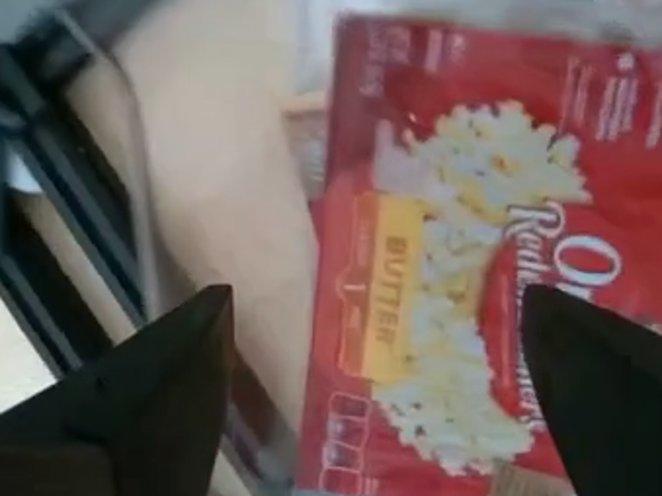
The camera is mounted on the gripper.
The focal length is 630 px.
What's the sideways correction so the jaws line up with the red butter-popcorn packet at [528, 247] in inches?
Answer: Right: 1.9 inches
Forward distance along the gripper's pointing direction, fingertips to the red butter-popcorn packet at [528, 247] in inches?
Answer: About 2.4 inches
